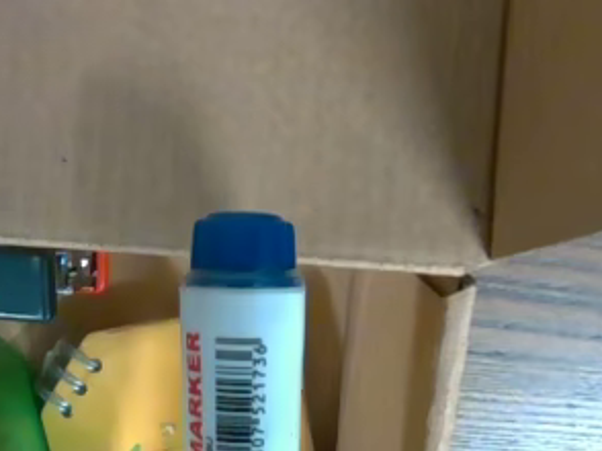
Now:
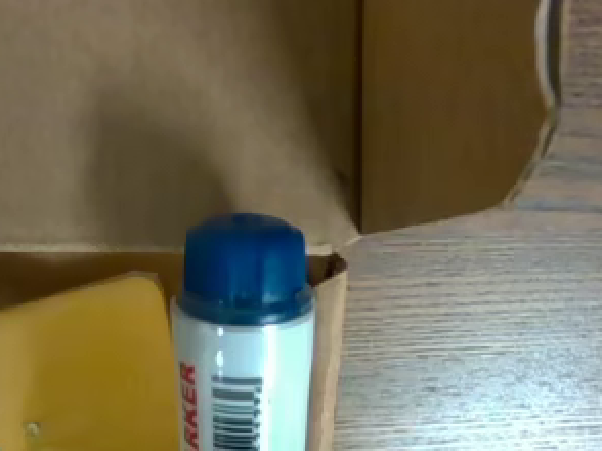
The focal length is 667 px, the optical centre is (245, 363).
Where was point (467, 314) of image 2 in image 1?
out of view
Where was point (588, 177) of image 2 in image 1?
out of view
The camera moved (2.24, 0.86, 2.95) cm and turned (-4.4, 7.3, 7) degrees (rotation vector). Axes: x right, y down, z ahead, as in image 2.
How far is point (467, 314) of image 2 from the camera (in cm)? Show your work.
Match in image 1: out of view, so can't triangulate
Depth by eye ≈ 20.0 cm
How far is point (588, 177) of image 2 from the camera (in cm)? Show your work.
Match in image 1: out of view, so can't triangulate
Depth by eye ≈ 18.8 cm
